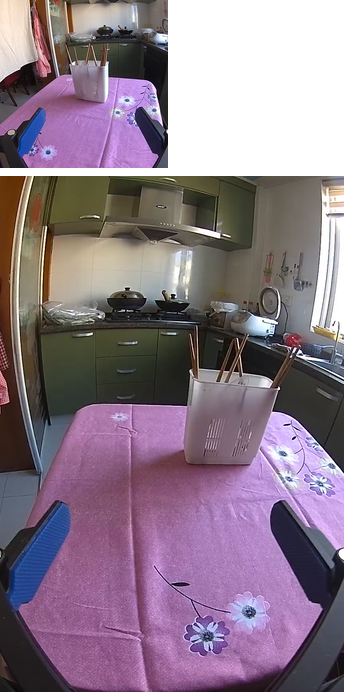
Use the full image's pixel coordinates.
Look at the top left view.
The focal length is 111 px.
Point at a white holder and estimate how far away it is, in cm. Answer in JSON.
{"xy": [92, 82], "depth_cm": 41.2}
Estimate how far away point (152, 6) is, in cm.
166.5
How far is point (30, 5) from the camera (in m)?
1.102
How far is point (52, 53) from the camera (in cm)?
134.6
